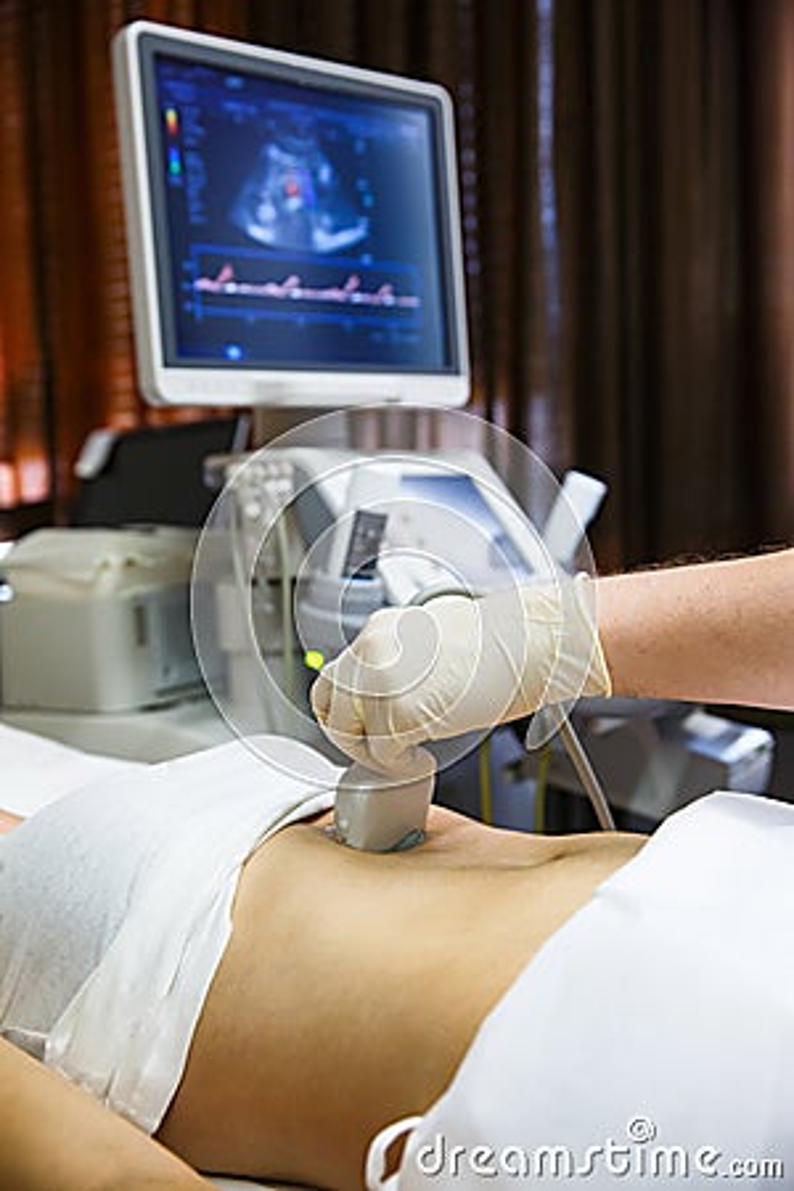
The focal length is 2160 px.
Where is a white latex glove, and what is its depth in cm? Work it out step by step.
Location: (459, 668)
Edge pixels: (316, 715), (594, 623)
Apparent size = sqrt((594 - 316)**2 + (715 - 623)**2) = 293 px
Physical size ~ 18.0 cm
Distance = focal length * physical size / apparent size = 2160 * 18.0 / 293 = 132.7 cm
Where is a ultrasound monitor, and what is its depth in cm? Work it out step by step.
Location: (287, 226)
Edge pixels: (141, 22), (414, 403)
Apparent size = sqrt((414 - 141)**2 + (403 - 22)**2) = 469 px
Physical size ~ 40.6 cm
Distance = focal length * physical size / apparent size = 2160 * 40.6 / 469 = 187.0 cm
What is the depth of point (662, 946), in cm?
115.2
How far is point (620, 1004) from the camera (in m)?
1.142
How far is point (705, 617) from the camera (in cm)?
137.0
